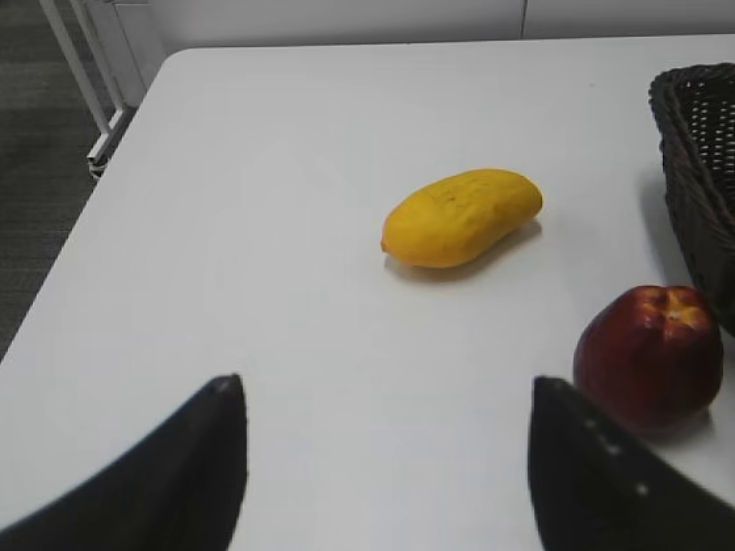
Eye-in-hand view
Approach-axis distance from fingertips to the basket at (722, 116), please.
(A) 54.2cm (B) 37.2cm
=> (B)
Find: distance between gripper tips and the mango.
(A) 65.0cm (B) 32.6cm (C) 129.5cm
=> (B)
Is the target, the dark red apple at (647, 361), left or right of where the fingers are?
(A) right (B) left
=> (A)
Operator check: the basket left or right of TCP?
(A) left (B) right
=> (B)
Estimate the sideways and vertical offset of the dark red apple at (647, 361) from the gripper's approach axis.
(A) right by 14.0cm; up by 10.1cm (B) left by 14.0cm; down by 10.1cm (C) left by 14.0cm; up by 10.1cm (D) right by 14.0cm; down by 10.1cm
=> (D)
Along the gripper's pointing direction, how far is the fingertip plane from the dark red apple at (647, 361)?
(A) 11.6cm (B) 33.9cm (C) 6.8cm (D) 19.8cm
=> (D)
